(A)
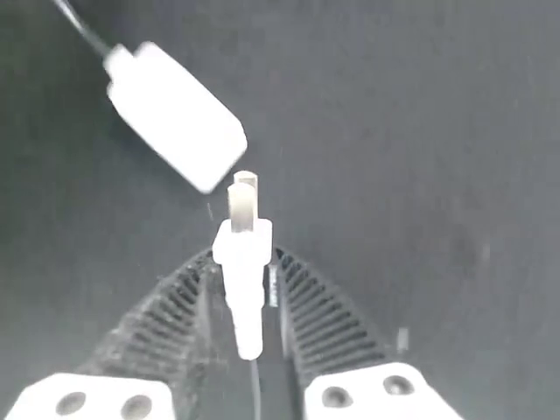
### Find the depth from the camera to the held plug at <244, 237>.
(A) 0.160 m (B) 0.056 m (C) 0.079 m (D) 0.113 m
(D) 0.113 m

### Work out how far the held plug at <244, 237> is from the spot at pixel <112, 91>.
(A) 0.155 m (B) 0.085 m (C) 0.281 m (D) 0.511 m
(B) 0.085 m

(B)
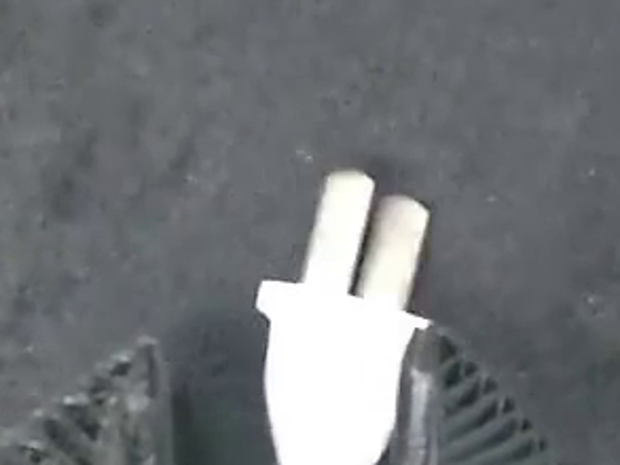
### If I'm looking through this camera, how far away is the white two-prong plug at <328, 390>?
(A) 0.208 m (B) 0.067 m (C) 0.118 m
(C) 0.118 m

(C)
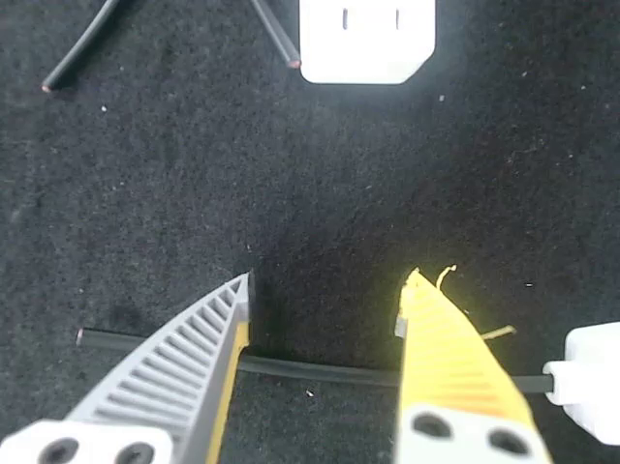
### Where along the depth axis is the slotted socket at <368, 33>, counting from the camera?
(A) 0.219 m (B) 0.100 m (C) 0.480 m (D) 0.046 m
(B) 0.100 m

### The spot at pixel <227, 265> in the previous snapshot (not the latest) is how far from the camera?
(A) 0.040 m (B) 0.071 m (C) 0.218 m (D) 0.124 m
(D) 0.124 m

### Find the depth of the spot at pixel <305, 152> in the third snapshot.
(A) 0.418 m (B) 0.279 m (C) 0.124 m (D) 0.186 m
(C) 0.124 m

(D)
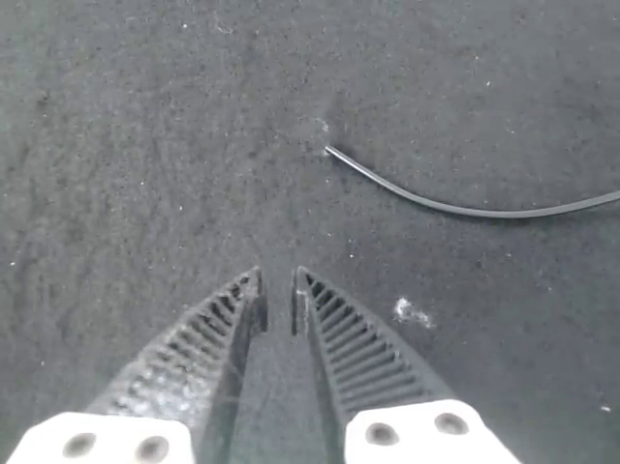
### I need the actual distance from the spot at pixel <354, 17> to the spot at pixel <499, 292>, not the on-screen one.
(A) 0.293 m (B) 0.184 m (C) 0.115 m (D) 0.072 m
(C) 0.115 m

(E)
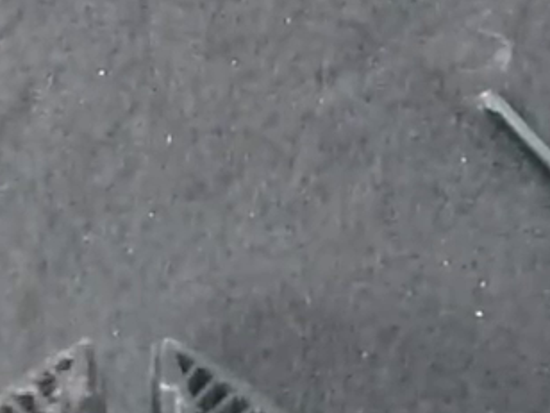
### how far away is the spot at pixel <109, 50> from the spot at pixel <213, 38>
0.021 m

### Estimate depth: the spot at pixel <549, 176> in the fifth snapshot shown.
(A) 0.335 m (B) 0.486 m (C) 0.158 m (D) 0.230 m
(C) 0.158 m

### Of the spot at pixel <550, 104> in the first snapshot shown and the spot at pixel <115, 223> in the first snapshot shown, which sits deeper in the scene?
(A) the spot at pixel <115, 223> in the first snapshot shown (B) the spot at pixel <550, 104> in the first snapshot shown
(B) the spot at pixel <550, 104> in the first snapshot shown

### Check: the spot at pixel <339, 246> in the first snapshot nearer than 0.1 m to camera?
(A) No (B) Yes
(A) No

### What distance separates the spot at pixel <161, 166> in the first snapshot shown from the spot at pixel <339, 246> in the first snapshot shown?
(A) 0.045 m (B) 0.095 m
(B) 0.095 m

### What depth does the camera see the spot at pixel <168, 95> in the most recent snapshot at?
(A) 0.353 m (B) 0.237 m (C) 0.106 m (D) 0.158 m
(D) 0.158 m

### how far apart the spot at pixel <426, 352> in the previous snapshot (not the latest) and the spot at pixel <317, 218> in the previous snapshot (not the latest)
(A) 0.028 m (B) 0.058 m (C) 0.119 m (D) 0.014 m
(B) 0.058 m

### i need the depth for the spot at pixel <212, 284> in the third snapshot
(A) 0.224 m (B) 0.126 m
(B) 0.126 m

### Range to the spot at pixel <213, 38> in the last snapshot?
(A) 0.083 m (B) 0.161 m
(B) 0.161 m

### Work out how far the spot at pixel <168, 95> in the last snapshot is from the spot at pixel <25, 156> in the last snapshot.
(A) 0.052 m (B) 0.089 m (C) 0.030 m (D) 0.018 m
(C) 0.030 m

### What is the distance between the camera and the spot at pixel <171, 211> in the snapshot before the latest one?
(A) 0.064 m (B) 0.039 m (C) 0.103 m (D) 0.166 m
(D) 0.166 m

